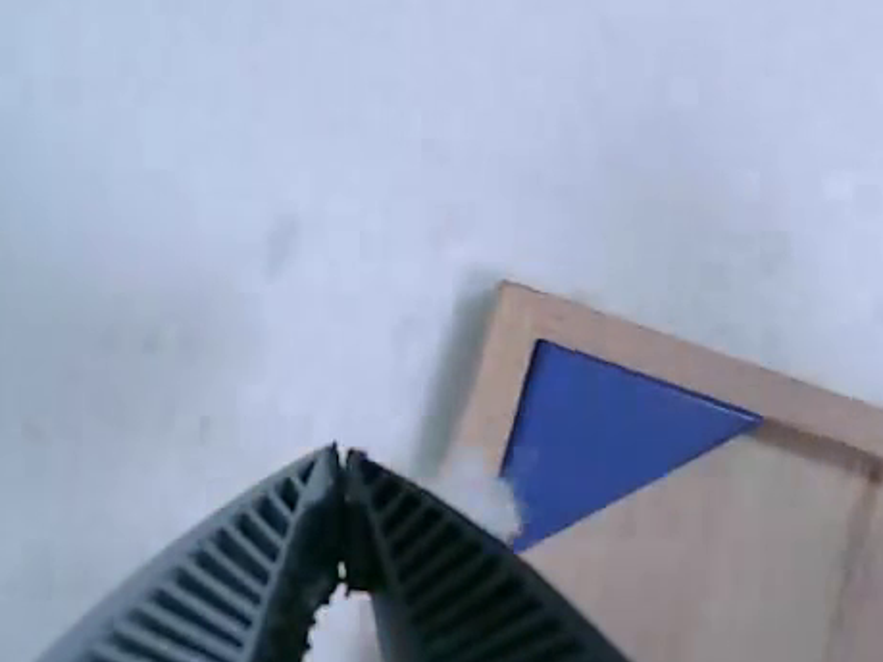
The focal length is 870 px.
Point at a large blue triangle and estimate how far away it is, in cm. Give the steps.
Location: (603, 430)
Opposite edges: (567, 348), (640, 488)
Size in the image = √((640 − 567)² + (488 − 348)²) = 158 px
True size ≈ 3.1 cm
Depth = focal length × true size / size in the image = 870 × 3.1 / 158 = 17.1 cm
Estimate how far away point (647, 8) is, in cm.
18.8
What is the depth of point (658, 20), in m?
0.188
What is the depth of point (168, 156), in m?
0.177
